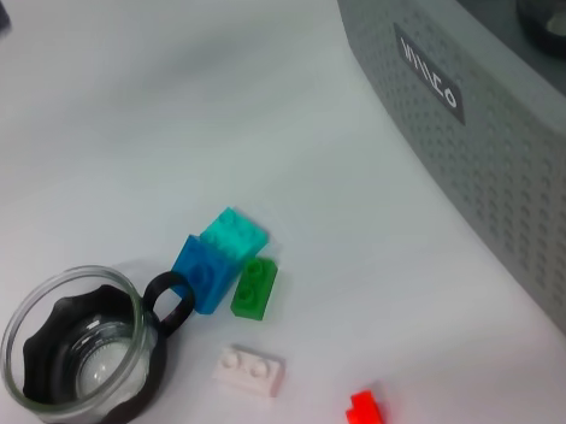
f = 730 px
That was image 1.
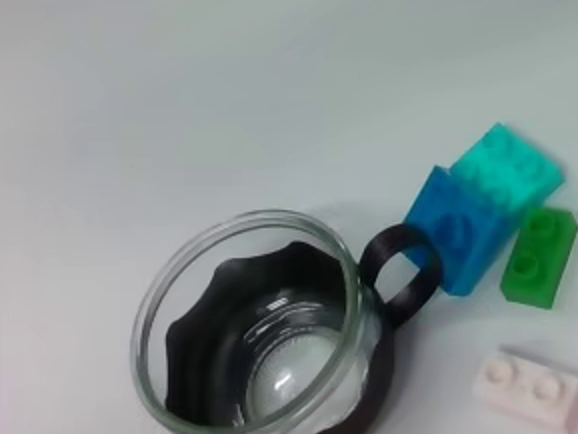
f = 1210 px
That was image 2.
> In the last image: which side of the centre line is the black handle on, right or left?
Right.
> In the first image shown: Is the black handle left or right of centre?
Left.
